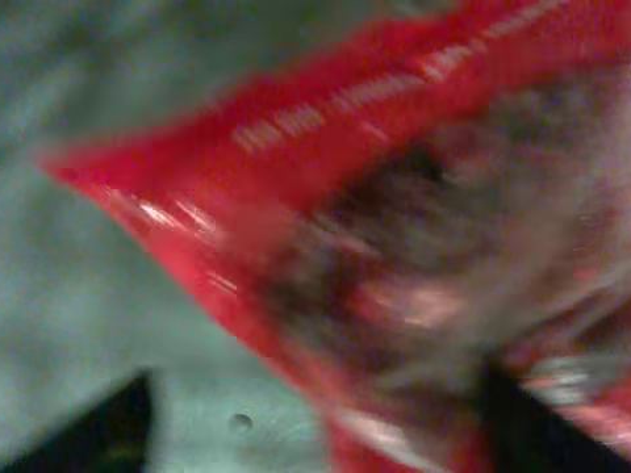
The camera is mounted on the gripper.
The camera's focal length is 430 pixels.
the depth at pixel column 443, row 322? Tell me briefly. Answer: From the viewpoint of this photo, pixel column 443, row 322 is 10.8 cm away.
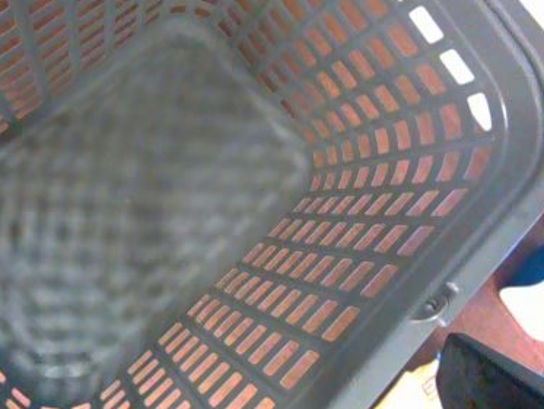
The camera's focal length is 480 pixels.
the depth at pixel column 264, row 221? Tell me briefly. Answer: From the viewpoint of this photo, pixel column 264, row 221 is 49.1 cm away.
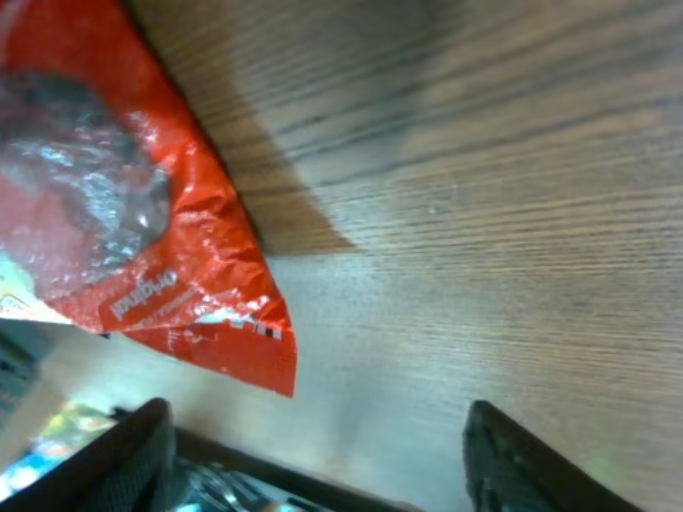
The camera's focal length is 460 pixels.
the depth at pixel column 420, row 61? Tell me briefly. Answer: From the viewpoint of this photo, pixel column 420, row 61 is 10.3 cm away.
